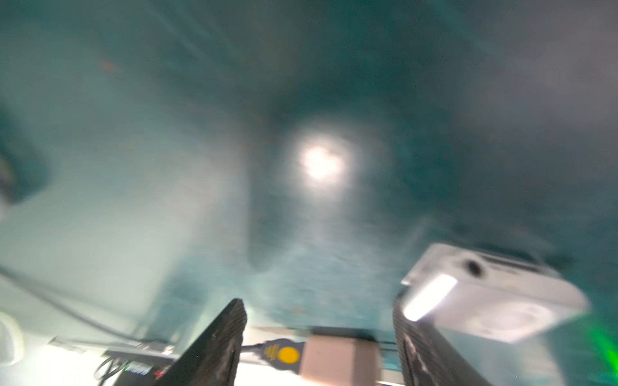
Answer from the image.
Prompt: Let me know the depth of the point at (498, 267). Reply in plain English.
Response: Roughly 2.5 in.

Prompt: Let me know the depth of the point at (197, 134). Reply in plain English.
Response: Roughly 2.2 in.

Prompt: Let me know the depth of the pink adapter at (338, 361). Reply in plain English.
Response: Roughly 4.8 in.

Prompt: Let me know the depth of the point at (235, 326). Reply in plain English.
Response: Roughly 3.4 in.

